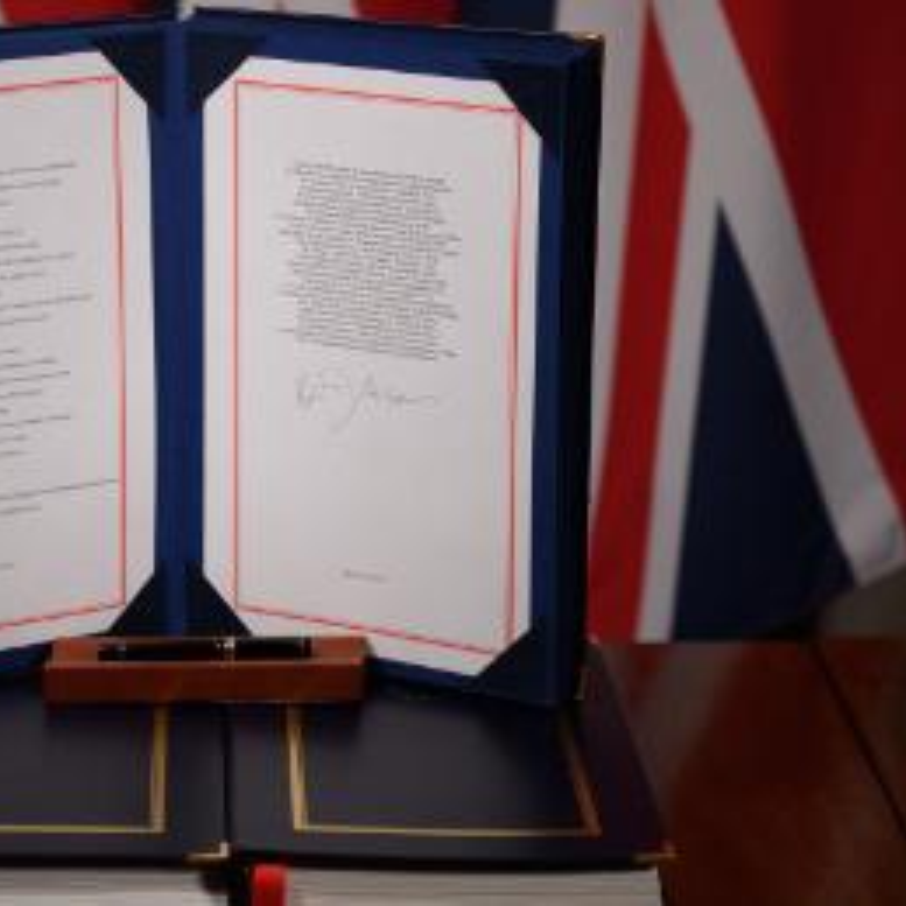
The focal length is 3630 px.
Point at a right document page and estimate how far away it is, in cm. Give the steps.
Position in the image: (372, 355)
Edge pixels: (351, 68), (386, 655)
Span in pixels = √((386 − 351)² + (655 − 68)²) = 588 px
Actual span ≈ 29.7 cm
Depth = focal length × actual span ÷ span in pixels = 3630 × 29.7 ÷ 588 = 183.4 cm
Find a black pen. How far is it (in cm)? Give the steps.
Position in the image: (211, 648)
Edge pixels: (99, 652), (313, 648)
Span in pixels = √((313 − 99)² + (652 − 648)²) = 214 px
Actual span ≈ 10.9 cm
Depth = focal length × actual span ÷ span in pixels = 3630 × 10.9 ÷ 214 = 184.9 cm
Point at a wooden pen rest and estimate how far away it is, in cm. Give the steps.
Position in the image: (204, 676)
Edge pixels: (43, 676), (362, 676)
Span in pixels = 362 − 43 = 319 px
Actual span ≈ 16.2 cm
Depth = focal length × actual span ÷ span in pixels = 3630 × 16.2 ÷ 319 = 184.3 cm
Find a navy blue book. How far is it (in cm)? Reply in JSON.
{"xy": [176, 344], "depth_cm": 185.9}
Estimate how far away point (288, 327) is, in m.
1.840
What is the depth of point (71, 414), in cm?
185.5
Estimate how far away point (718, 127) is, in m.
2.364
